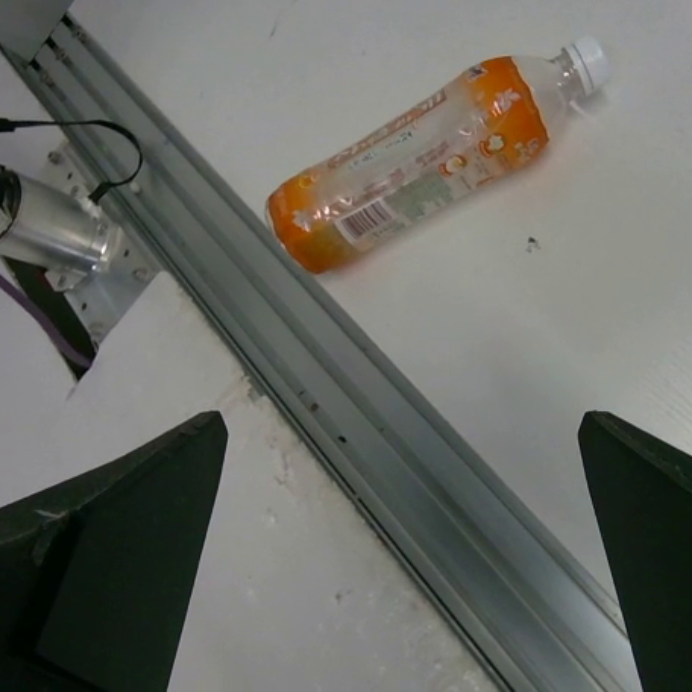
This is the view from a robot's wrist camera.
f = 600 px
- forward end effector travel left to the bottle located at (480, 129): 230 millimeters.
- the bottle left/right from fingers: 45 millimeters to the right.
